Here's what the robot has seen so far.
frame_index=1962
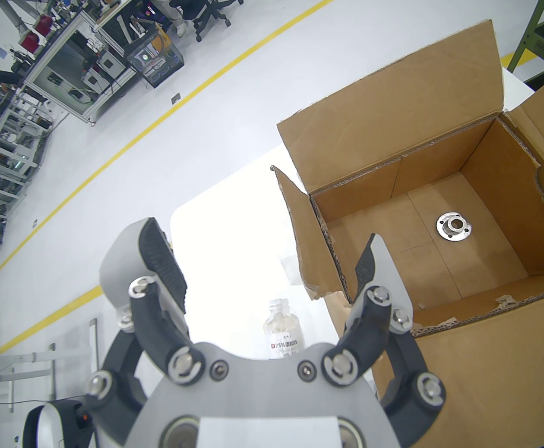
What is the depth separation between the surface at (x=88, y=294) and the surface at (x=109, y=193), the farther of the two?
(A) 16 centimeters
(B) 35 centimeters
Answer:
B
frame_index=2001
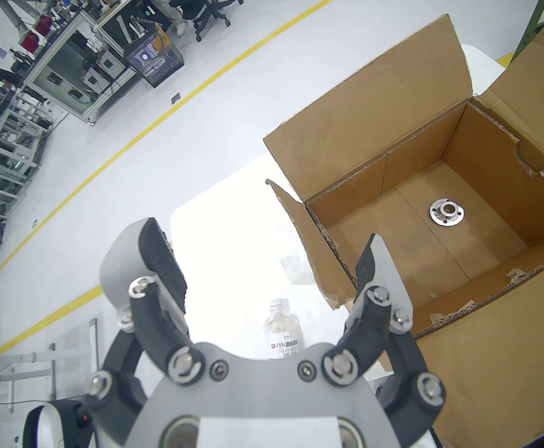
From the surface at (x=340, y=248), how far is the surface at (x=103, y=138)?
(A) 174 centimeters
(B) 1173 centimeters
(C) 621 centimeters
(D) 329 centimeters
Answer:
D
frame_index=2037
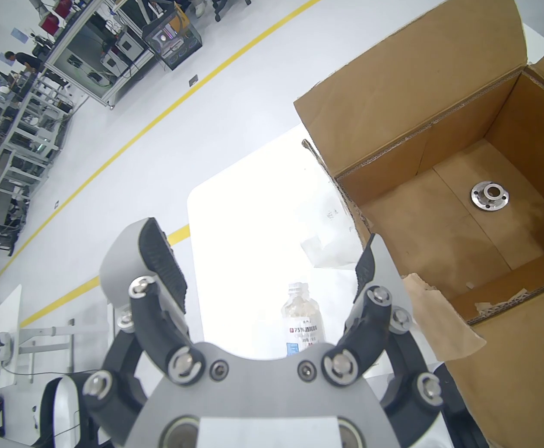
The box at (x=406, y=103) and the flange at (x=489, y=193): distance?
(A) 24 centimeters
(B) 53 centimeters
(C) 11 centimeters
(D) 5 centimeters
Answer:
A
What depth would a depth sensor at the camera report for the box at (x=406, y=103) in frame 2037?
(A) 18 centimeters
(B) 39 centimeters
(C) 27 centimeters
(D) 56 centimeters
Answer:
C
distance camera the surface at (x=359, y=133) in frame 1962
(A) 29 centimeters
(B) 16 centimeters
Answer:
A
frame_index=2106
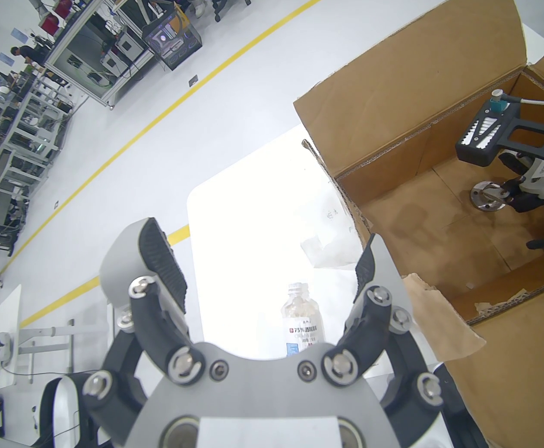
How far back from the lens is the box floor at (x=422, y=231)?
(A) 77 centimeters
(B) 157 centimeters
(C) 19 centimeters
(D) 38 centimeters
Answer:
D
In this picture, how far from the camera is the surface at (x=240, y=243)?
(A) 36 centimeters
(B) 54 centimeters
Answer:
B
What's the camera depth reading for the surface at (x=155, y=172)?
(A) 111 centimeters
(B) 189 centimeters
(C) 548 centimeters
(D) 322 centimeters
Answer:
B
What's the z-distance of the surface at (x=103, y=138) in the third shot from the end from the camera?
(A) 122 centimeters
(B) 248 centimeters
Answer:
B
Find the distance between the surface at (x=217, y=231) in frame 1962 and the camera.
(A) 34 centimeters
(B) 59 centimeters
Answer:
B
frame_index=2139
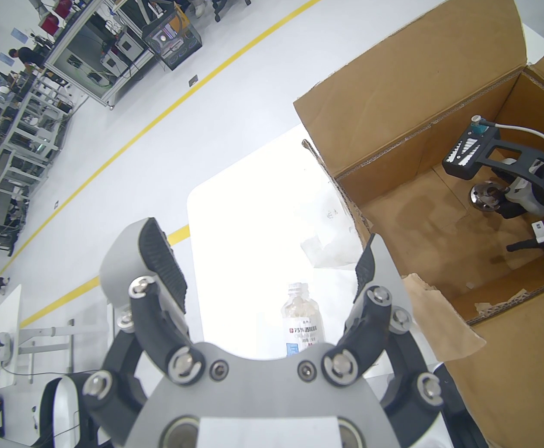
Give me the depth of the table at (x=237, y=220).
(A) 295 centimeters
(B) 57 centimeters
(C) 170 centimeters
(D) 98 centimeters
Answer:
B
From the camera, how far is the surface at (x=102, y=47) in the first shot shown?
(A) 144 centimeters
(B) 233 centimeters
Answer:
B
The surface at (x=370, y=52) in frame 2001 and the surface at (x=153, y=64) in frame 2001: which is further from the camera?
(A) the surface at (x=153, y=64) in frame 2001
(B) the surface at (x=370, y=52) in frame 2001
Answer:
A
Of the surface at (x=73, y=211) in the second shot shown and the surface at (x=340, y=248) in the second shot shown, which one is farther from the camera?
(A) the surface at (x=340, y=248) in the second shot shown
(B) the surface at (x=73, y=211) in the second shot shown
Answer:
B
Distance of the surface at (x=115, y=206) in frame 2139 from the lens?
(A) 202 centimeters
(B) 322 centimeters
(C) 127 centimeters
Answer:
A
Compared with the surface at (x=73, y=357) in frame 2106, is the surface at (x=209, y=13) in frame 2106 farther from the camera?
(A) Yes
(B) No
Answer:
A
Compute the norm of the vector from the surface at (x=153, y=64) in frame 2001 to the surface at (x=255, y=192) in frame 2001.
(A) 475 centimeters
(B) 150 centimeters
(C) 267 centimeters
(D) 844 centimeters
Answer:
C
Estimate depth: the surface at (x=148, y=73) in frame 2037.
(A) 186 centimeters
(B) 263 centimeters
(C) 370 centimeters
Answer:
B
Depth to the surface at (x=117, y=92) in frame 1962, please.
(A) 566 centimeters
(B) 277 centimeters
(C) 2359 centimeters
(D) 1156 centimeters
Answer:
B
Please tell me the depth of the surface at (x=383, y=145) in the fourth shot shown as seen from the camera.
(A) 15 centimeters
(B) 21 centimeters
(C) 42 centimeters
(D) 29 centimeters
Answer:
D
